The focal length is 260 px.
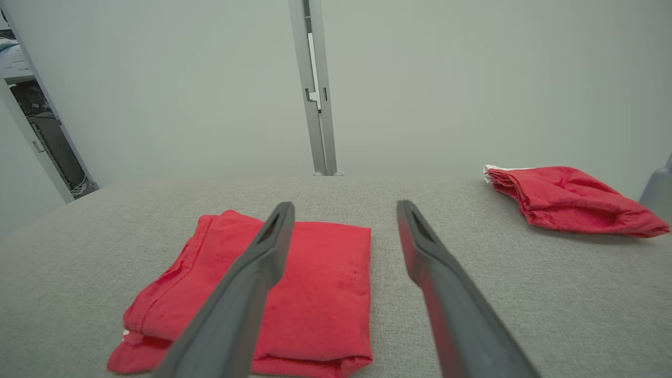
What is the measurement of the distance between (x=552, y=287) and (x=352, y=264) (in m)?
0.195

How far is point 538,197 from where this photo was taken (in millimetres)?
315

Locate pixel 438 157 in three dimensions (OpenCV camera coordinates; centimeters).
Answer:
(30.9, -9.5, 77.9)

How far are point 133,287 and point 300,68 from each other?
25.69 inches

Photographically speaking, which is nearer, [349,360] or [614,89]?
[349,360]

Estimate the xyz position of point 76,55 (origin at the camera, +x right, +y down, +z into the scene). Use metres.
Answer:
(-0.878, -0.451, 0.827)

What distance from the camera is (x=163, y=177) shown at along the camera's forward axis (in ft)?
3.320

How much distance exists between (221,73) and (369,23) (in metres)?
0.459

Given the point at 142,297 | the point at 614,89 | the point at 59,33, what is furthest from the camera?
the point at 59,33

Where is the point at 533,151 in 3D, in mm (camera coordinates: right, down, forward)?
(560, -104, 722)

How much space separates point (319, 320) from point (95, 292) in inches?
11.31

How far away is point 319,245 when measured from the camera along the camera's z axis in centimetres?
27.5

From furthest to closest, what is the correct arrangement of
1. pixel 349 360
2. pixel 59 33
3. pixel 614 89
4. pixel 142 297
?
1. pixel 59 33
2. pixel 614 89
3. pixel 142 297
4. pixel 349 360

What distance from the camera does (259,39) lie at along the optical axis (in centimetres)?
71.9

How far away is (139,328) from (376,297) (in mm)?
206

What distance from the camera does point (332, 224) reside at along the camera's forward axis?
0.311 metres

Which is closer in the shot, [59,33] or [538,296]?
[538,296]

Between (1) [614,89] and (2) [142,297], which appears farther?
(1) [614,89]

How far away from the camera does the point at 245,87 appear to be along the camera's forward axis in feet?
2.588

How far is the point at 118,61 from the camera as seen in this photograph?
32.05 inches

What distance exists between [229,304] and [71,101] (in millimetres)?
1331

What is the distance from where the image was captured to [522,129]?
2.298 feet

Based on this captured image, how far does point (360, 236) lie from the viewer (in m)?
0.297
